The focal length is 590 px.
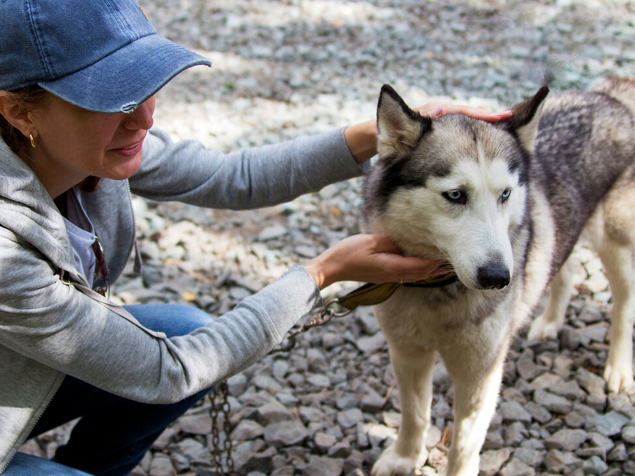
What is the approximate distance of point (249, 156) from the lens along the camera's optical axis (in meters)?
2.33

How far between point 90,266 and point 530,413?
1979 millimetres

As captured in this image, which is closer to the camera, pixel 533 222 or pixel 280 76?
pixel 533 222

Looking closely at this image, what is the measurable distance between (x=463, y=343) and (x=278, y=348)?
108cm

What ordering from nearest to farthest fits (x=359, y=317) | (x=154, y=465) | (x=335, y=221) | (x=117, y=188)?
(x=117, y=188) → (x=154, y=465) → (x=359, y=317) → (x=335, y=221)

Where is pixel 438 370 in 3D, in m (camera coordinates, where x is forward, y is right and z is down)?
(2.92, 0.59, 0.66)

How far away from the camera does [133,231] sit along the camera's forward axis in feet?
7.05

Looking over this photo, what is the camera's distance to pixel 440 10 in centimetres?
710

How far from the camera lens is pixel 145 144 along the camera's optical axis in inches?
83.1

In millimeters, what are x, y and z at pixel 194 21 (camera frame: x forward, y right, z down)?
(6831, -1420, -2514)

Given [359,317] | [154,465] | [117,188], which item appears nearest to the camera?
[117,188]

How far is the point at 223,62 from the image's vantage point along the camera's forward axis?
5975 millimetres

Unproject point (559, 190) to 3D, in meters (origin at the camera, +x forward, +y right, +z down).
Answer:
(2.46, 1.01, -0.20)

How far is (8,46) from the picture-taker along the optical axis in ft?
4.55

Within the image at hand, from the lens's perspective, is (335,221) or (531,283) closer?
(531,283)

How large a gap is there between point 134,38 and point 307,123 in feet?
11.5

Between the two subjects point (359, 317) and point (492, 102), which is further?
point (492, 102)

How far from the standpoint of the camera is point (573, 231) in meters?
2.59

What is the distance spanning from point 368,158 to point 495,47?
4.55 m

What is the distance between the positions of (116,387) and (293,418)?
1.23 m

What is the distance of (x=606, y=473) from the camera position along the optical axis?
2324 mm

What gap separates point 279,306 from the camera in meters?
1.72

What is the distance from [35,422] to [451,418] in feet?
5.79
